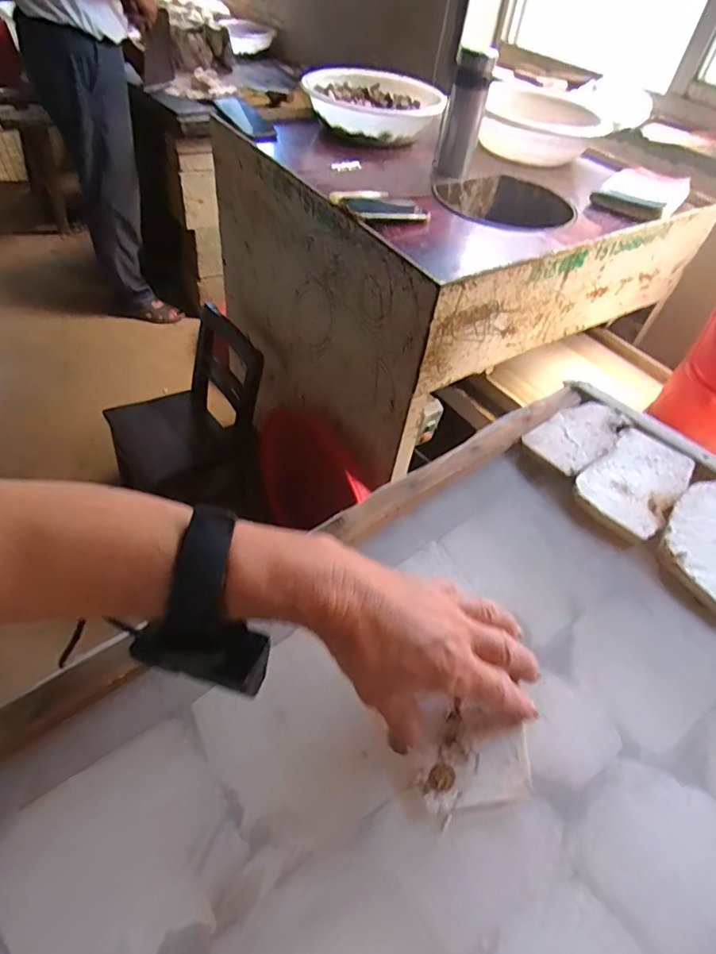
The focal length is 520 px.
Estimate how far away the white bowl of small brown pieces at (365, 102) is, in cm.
118.0
